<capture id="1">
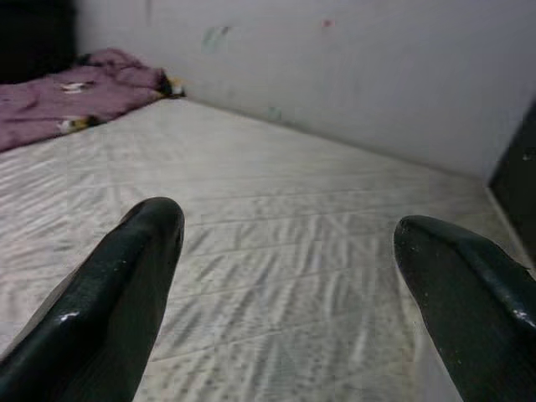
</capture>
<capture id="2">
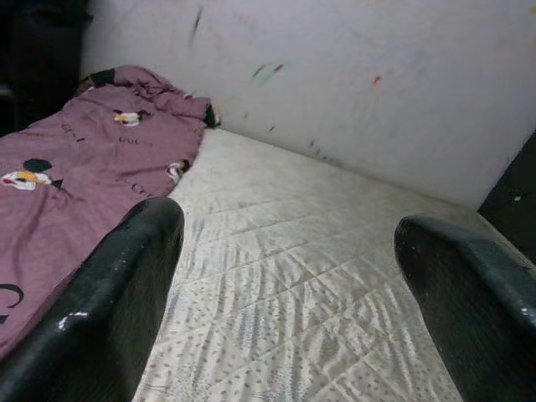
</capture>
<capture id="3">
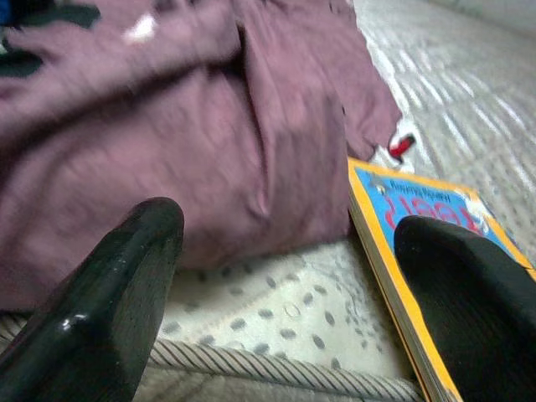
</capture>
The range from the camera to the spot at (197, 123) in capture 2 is one hundred twenty-five centimetres.
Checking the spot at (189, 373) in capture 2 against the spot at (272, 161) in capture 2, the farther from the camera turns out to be the spot at (272, 161) in capture 2.
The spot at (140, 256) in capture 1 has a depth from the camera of seven centimetres.
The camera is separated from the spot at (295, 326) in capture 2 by sixty-two centimetres.
